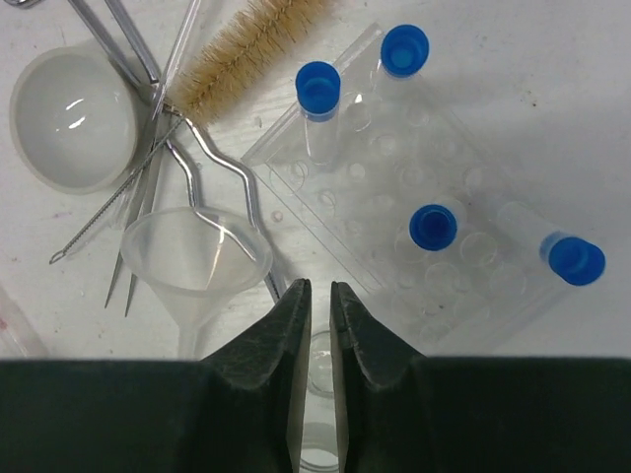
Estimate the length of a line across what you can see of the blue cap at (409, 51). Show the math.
Actual size ≈ 1.3 cm
Edge pixels: (381, 51), (428, 51)
Size in the image = 428 − 381 = 47 px
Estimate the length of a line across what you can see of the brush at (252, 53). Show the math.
Actual size ≈ 2.5 cm
Edge pixels: (226, 27), (267, 69)
Size in the image = √((267 − 226)² + (69 − 27)²) = 59 px
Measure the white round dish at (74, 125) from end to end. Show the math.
Actual size ≈ 6.4 cm
Edge pixels: (28, 64), (117, 177)
Size in the image = √((117 − 28)² + (177 − 64)²) = 144 px
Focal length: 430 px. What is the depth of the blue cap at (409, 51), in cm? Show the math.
Distance = focal length × actual size / size in the image = 430 × 1.3 / 47 = 11.9 cm
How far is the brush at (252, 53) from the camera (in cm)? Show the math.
Distance = focal length × actual size / size in the image = 430 × 2.5 / 59 = 18.2 cm
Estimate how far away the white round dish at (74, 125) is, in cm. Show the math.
Distance = focal length × actual size / size in the image = 430 × 6.4 / 144 = 19.1 cm
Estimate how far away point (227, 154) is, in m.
0.212
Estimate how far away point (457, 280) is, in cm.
21.3
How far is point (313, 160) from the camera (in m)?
0.208
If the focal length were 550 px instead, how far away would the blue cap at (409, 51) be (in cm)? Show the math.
Distance = focal length × actual size / size in the image = 550 × 1.3 / 47 = 15.2 cm
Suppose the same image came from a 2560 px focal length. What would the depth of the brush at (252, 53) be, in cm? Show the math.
Distance = focal length × actual size / size in the image = 2560 × 2.5 / 59 = 108.5 cm
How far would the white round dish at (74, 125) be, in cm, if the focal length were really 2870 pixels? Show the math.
Distance = focal length × actual size / size in the image = 2870 × 6.4 / 144 = 127.6 cm
